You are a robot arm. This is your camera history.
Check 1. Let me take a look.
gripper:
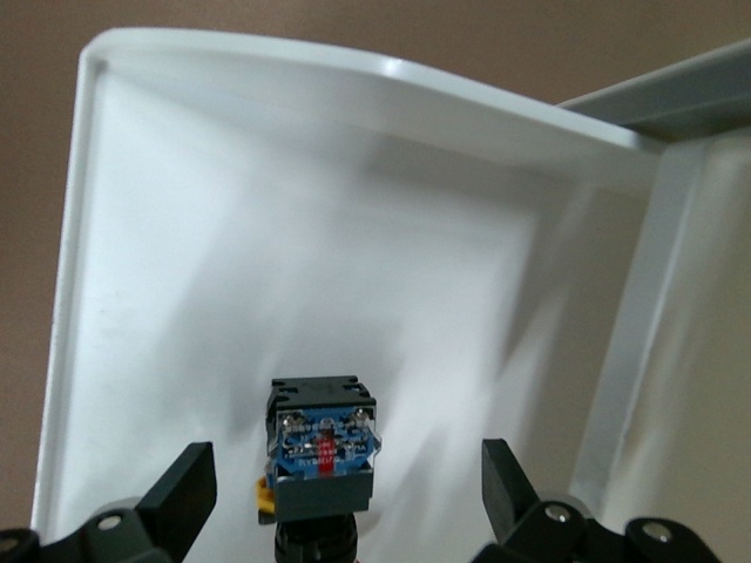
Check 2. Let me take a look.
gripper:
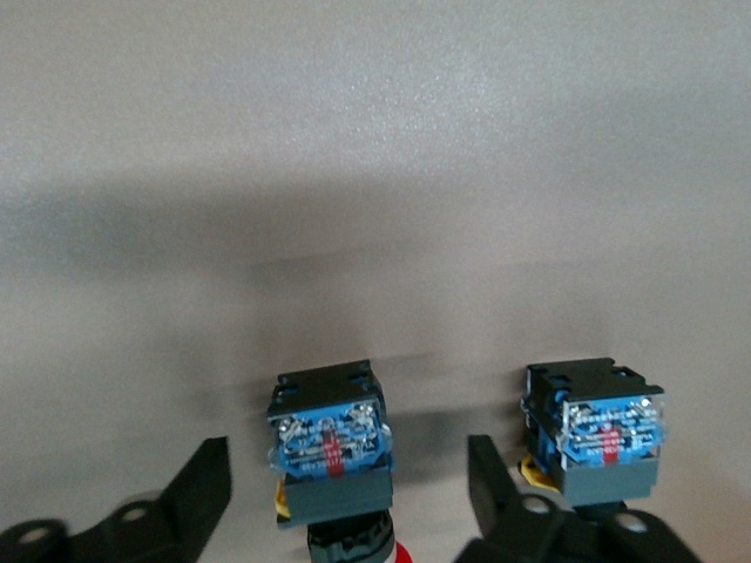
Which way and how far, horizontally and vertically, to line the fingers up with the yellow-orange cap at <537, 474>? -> right 0.064 metres, down 0.004 metres
